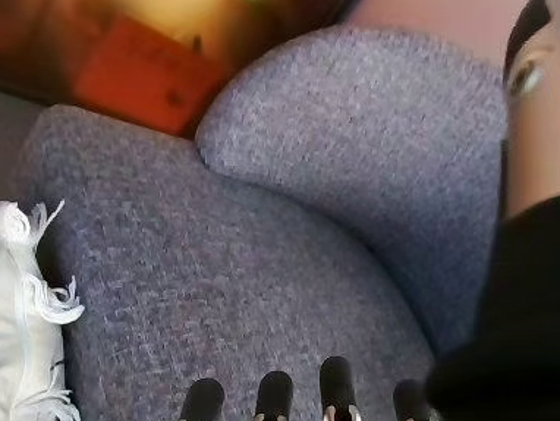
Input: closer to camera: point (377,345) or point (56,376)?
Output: point (56,376)
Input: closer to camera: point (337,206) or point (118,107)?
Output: point (337,206)
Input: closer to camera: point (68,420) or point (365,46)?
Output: point (68,420)
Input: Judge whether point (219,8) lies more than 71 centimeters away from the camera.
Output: yes
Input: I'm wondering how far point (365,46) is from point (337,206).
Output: about 25.6 centimeters
